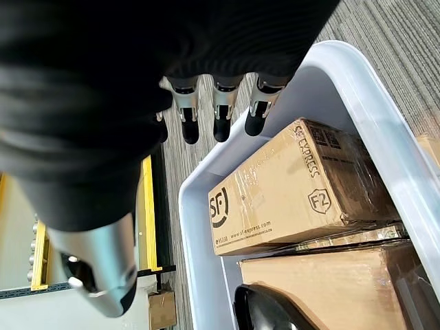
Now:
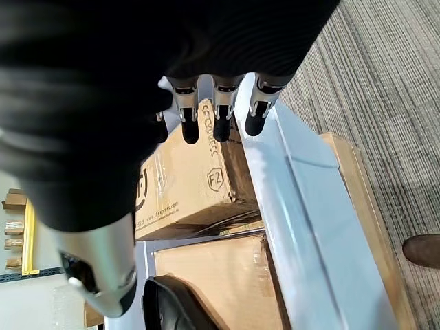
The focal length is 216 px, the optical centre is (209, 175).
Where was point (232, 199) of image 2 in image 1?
[345, 221]
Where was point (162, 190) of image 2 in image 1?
[248, 209]
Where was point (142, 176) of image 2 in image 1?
[220, 194]
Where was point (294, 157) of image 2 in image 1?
[414, 174]
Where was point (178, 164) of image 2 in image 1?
[266, 184]
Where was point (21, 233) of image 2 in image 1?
hidden
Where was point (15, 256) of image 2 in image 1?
hidden
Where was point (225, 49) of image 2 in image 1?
on the gripper
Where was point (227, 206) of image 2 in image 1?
[334, 228]
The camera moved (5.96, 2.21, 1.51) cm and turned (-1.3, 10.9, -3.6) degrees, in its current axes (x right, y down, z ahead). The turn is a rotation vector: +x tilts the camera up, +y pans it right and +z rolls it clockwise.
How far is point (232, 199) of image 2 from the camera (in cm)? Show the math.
Match in image 1: (345, 221)
Lens distortion: small
Without the rotation = (345, 221) rotated by (1.3, -10.9, 3.6) degrees = (290, 218)
Disparity in x = 290 - 232 = 58 px
Pixels from centre = 290 - 209 = 81 px
Depth = (focal length * move right - pixels from centre * move ahead) / disparity = (216 * 5.96 - 81 * 1.51) / 58 = (1287.36 - 122.31) / 58 = 1165.05 / 58 = 20.1 cm
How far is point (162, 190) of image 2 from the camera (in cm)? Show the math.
Match in image 1: (248, 209)
Lens distortion: small
Without the rotation = (248, 209) rotated by (1.3, -10.9, 3.6) degrees = (204, 205)
Disparity in x = 204 - 162 = 42 px
Pixels from centre = 204 - 209 = -5 px
Depth = (focal length * move right - pixels from centre * move ahead) / disparity = (216 * 5.96 - (-5) * 1.51) / 42 = (1287.36 - (-7.55)) / 42 = 1294.91 / 42 = 30.8 cm
